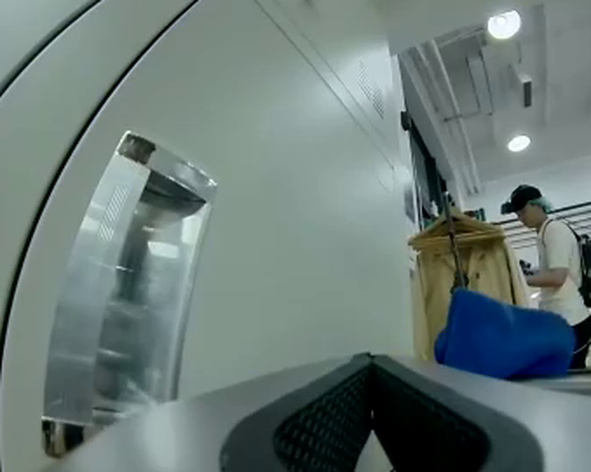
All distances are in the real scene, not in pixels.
Query: Please estimate how far pixel (452, 60) lies from pixel (489, 49). Answer in a sentence.
Result: I get 609mm.
Query: Please estimate how far pixel (436, 23) lies from pixel (539, 11). Answer in a sentence.
Result: I get 3381mm.
Query: Please estimate how far pixel (494, 253) lies from pixel (285, 25). Answer in a sentence.
Result: I get 1236mm.
Query: How far does the camera sit from pixel (452, 60)? Answer in a sentence.
Result: It's 3151mm away.
Query: Find the distance between pixel (494, 253) and the camera. Tell me briefly.
Result: 977mm, roughly.
Query: When you look at this picture and think about how far things are from the camera, which would you say is nearer, pixel (133, 249) or pixel (436, 23)? Answer in a sentence.
Result: The closer one is pixel (133, 249).
Query: Along the viewing direction, how far away is pixel (489, 49)? Tell me briefly.
Result: 2744mm or so.
Query: For this image, is pixel (285, 25) less than 90mm away from the camera?
Result: no
